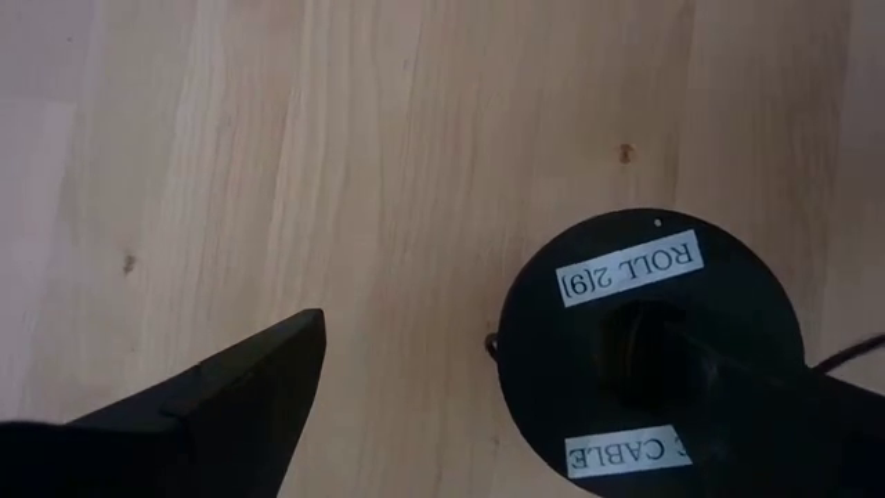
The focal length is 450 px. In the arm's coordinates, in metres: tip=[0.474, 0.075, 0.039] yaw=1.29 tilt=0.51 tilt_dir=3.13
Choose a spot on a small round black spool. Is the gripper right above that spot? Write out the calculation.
Small round black spool: at (600, 367)
Spot straight below the gripper: (487, 331)
Offset right in the picture: about 0.026 m
Offset up in the picture: about -0.007 m
Picture right, in the arm's axes = (cos(yaw), sin(yaw)) = (cos(1.29), sin(1.29)) = (0.277, 0.961)
Picture up, in the arm's axes = (-sin(yaw), cos(yaw)) = (-0.961, 0.277)
Move = offset right * picture right + offset up * picture up = 0.026 * (0.277, 0.961) + (-0.007) * (-0.961, 0.277) = (0.014, 0.023) m
Goal = tip + move = (0.474, 0.075) + (0.014, 0.023) = (0.488, 0.098) m
Distance to move = sqrt(0.014^2 + 0.023^2) = 0.027 m
Lined up (within 0.02 m)? 0.027 >= 0.02, so no
